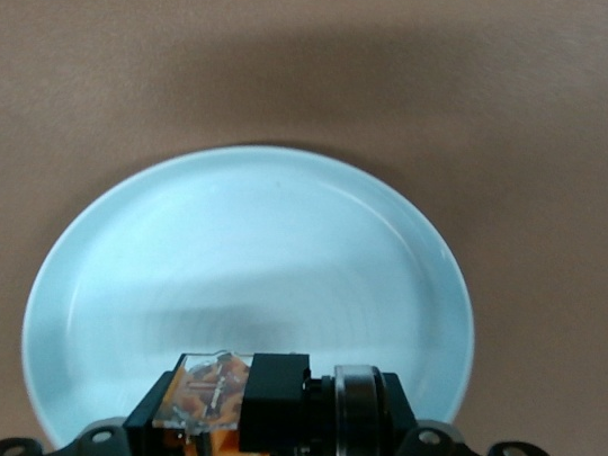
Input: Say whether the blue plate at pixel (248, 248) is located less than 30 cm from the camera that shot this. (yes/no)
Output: Yes
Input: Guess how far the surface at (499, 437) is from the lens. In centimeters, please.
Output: The surface at (499, 437) sits about 22.7 cm away.
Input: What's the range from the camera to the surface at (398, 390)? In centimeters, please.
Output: Looks like 13.9 cm.
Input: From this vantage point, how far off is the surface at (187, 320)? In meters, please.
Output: Estimated at 0.186 m.
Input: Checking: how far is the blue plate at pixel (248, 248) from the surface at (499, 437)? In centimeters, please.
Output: 17.1 cm or so.
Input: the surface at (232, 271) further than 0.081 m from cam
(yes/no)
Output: Yes
